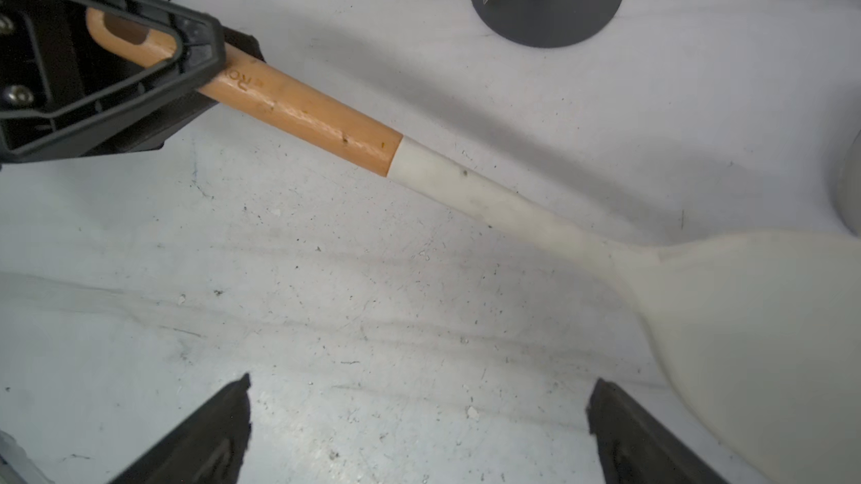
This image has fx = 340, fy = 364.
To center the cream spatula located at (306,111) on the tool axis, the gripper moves 0.043 metres to the left and 0.060 metres up.
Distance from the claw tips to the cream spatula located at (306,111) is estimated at 0.099 metres.
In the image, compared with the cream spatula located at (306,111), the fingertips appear lower.
